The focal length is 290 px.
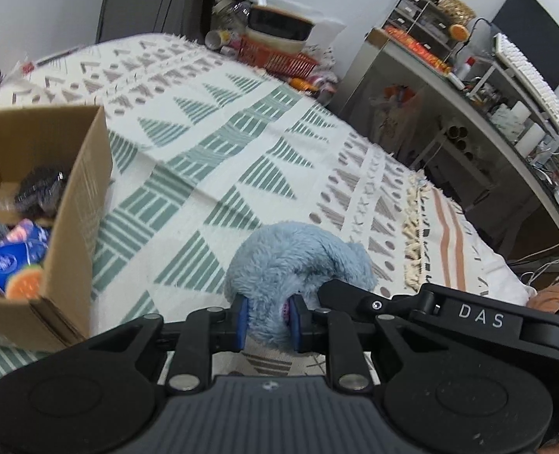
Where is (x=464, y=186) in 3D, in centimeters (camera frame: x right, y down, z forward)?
(70.3, -15.1, 92.7)

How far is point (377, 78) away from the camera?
2.871ft

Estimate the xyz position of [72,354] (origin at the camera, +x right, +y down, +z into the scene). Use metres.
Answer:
(-0.056, 0.035, 0.058)

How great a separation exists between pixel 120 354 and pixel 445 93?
2.198ft

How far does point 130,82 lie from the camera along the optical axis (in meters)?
0.41

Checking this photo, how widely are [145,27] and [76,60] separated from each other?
3.223ft

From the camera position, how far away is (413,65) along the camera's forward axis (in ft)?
1.62

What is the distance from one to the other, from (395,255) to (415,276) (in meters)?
0.04

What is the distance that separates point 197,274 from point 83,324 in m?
0.12

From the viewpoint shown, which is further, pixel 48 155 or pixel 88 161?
pixel 48 155

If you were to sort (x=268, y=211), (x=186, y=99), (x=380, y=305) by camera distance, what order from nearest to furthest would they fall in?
(x=380, y=305)
(x=268, y=211)
(x=186, y=99)

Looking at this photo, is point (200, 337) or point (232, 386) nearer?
point (232, 386)

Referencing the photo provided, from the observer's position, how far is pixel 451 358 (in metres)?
0.06

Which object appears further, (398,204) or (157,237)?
(398,204)

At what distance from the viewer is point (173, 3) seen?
95.4 cm

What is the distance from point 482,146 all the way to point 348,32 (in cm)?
61.5

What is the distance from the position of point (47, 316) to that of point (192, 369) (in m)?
0.11

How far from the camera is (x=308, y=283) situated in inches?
6.08

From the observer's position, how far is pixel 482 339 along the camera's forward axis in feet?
0.27

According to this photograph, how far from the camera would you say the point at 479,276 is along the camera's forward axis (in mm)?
414

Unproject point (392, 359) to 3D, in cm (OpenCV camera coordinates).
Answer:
(3.3, 3.8, 7.3)

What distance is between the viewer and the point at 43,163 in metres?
0.23

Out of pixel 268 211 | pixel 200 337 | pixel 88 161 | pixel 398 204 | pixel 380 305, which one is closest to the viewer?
pixel 200 337
